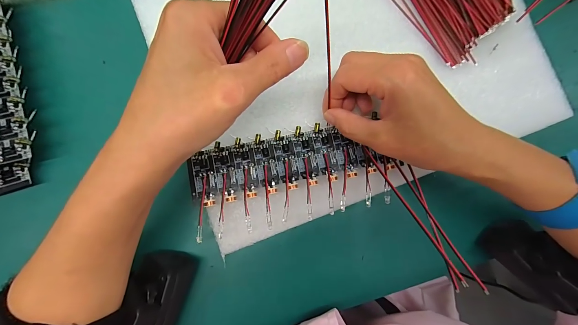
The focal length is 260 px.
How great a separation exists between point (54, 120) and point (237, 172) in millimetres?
150

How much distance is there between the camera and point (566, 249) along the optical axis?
0.562ft

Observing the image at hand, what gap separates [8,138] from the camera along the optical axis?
0.185 metres

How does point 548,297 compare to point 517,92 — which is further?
point 517,92

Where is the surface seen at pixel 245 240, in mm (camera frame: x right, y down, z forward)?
(-34, 60, 199)

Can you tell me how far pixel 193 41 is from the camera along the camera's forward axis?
117 millimetres

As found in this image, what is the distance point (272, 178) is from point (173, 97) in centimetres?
10.2

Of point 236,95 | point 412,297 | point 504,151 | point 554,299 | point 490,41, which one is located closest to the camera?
point 236,95

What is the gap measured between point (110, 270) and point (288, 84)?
0.170m

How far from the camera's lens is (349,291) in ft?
0.683

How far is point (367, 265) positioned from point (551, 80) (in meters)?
0.226

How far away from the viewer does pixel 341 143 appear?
0.206 metres

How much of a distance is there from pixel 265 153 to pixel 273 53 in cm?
8.3

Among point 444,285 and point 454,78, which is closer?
point 454,78

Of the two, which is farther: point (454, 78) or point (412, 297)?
point (412, 297)

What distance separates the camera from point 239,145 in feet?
0.656

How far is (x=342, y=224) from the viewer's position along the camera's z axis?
0.699 feet

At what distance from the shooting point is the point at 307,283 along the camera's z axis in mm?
210

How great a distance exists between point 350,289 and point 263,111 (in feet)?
0.522

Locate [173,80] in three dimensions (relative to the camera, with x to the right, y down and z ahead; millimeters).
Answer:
(-51, -36, 114)

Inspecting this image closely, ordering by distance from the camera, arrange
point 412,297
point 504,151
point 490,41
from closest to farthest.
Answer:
point 504,151, point 490,41, point 412,297

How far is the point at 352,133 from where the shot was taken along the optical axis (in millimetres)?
176

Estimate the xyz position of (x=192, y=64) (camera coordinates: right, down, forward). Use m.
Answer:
(-0.044, -0.044, 0.117)
